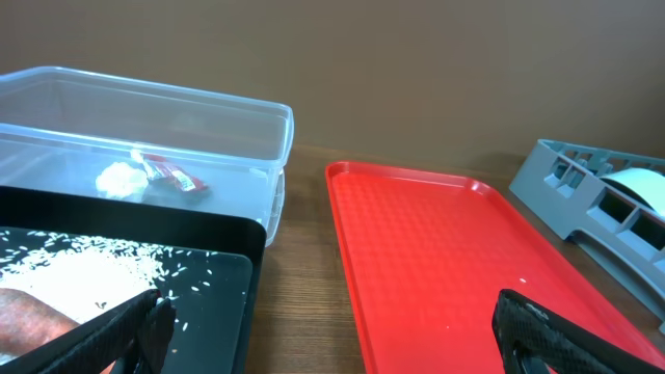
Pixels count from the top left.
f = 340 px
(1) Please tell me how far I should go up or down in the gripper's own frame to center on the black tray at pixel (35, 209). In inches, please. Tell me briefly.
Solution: You'd move 3.2 inches down.
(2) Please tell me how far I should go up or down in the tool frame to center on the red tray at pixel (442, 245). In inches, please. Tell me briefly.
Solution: Shift 7.1 inches down.
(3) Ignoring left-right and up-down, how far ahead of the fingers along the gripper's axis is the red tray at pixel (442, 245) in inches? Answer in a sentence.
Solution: Moving straight along its axis, the tool tip reaches the level of the red tray at pixel (442, 245) after 11.0 inches.
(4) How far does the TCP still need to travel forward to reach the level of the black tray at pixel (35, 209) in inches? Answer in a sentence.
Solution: The approach depth from the fingertips to the black tray at pixel (35, 209) is about 7.7 inches.
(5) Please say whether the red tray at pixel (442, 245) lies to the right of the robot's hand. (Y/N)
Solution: Y.
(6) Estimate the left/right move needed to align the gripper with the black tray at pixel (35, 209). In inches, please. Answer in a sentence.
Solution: The arm's lateral step to align the jaws with the black tray at pixel (35, 209) is 10.8 inches left.
